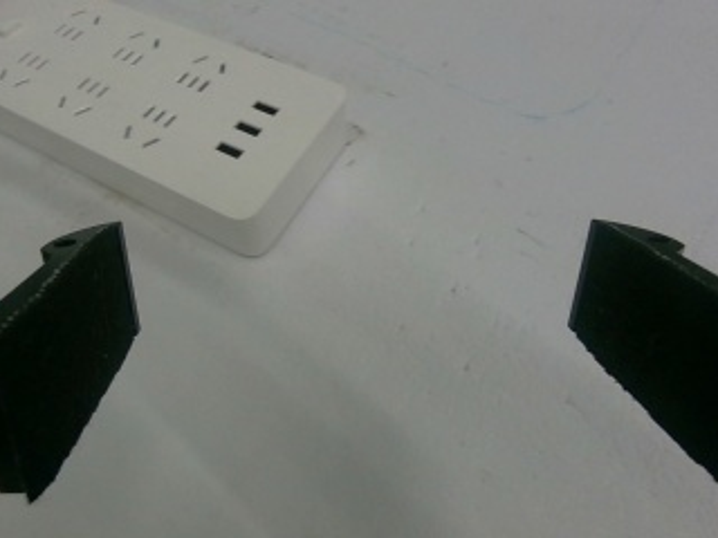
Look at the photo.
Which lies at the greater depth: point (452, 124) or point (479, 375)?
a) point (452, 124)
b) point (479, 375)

a) point (452, 124)

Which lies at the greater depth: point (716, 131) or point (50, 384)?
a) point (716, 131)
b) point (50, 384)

a) point (716, 131)

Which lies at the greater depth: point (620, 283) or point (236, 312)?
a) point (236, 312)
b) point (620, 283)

a) point (236, 312)

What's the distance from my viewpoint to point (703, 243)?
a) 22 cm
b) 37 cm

a) 22 cm

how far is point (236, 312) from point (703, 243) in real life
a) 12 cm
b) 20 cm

b) 20 cm

